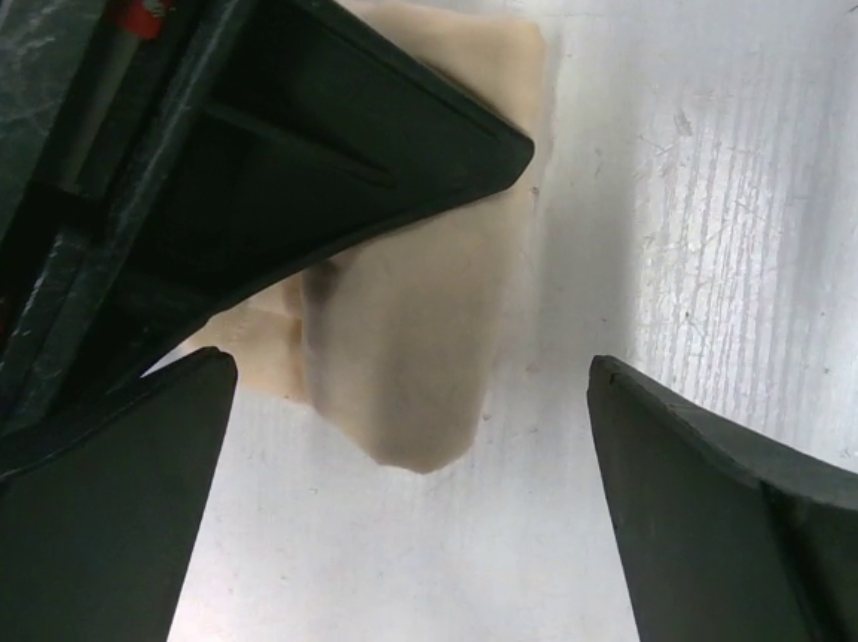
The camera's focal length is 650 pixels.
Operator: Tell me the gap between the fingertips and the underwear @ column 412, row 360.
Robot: 0.004 m in a straight line.
